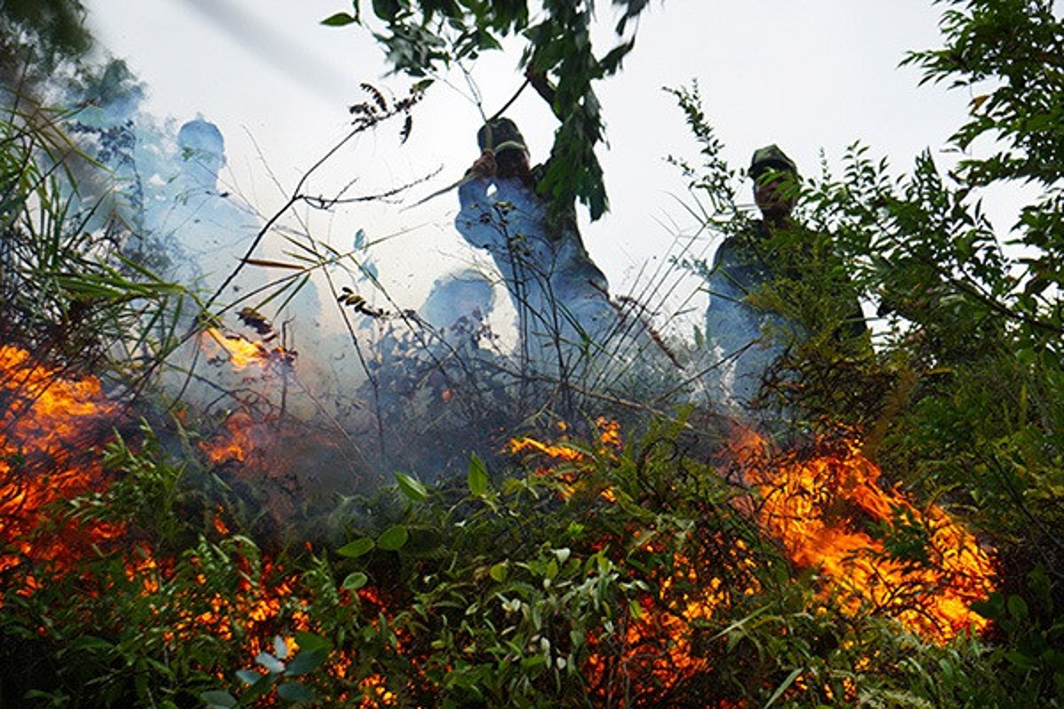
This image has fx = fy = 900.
Comparing the smoke-obscured figure at column 774, row 286 with pixel column 424, row 555, the object at greater depth is the smoke-obscured figure at column 774, row 286.
The range from the camera to pixel column 52, row 15 is 2.5m.
From the camera's viewpoint, the closer of pixel column 431, row 555 and pixel column 445, row 406 is pixel column 431, row 555.
